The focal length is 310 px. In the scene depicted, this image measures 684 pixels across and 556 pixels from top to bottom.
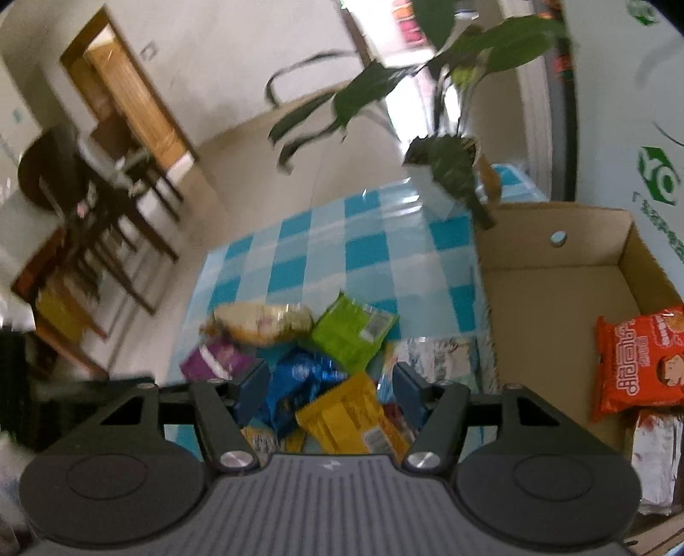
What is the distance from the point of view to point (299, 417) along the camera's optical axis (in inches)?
9.60

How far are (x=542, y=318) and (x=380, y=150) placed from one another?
4.031ft

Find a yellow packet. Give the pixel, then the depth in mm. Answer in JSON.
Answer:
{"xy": [346, 415], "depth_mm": 230}

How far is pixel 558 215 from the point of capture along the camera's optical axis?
0.231m

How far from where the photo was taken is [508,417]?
0.067 meters

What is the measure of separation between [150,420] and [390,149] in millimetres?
1405

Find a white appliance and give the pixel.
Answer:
(633, 106)

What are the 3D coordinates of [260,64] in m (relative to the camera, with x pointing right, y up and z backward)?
(-0.560, 1.808, -1.988)

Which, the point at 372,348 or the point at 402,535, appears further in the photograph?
the point at 372,348

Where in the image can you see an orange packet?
[640,359]

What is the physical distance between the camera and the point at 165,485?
4.4 centimetres

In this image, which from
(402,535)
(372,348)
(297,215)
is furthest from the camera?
(297,215)

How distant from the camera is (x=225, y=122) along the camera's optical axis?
7.833 feet

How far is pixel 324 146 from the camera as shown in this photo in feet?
5.042

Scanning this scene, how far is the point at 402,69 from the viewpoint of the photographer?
8.01 inches

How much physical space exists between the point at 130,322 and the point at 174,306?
0.954ft

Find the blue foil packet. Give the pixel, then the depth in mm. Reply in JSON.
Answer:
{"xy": [304, 381], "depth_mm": 259}

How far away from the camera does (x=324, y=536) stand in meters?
0.037

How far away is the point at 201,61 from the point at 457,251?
2.729 meters

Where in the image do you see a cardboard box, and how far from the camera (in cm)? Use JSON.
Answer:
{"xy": [551, 299], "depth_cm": 24.9}

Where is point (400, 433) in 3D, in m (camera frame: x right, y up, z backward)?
(0.051, -0.103, -0.216)

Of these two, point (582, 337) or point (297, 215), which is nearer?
point (582, 337)
